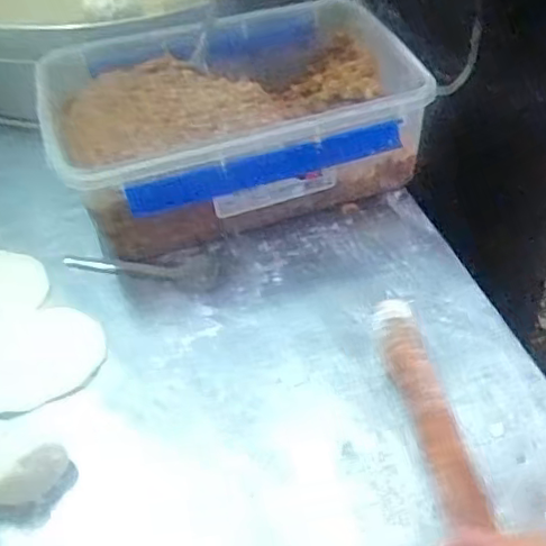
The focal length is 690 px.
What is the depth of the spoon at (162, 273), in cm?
65.8
